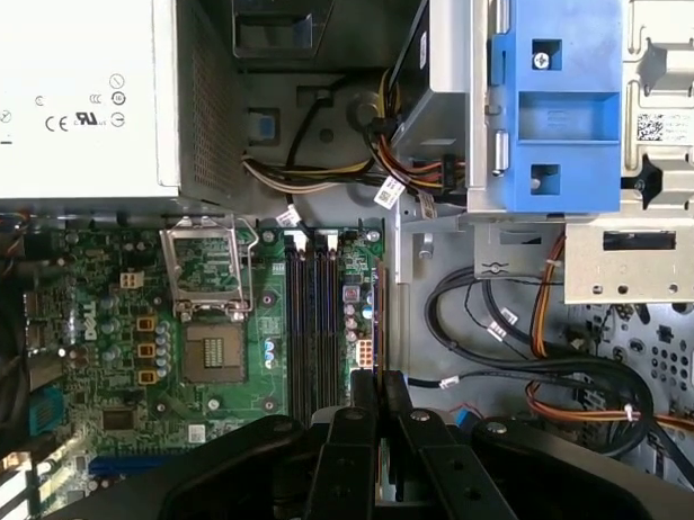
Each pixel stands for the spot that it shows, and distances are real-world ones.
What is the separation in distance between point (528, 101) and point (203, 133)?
133 mm

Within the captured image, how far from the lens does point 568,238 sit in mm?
166

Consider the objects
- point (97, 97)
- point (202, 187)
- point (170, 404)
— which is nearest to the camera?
point (97, 97)

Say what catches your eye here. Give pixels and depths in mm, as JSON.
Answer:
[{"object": "power supply label", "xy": [76, 89], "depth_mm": 158}, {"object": "ram", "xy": [380, 313], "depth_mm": 310}]

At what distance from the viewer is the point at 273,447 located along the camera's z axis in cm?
10.1

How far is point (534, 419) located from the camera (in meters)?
0.313

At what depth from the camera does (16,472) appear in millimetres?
290

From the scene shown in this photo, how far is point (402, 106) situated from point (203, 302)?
0.179m

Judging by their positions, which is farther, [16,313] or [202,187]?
[16,313]

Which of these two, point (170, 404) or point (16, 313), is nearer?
point (16, 313)

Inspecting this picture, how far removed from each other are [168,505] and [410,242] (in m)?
0.254

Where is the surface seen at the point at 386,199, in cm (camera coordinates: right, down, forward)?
(2.5, -3.8, 28.4)

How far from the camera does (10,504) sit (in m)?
0.286

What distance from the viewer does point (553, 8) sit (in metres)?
0.152

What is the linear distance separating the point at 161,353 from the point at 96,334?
1.93 inches

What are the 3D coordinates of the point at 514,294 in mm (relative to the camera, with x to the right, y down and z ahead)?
(122, 25, 325)

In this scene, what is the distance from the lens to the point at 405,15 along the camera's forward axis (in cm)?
20.6

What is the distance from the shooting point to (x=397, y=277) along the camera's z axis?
317mm
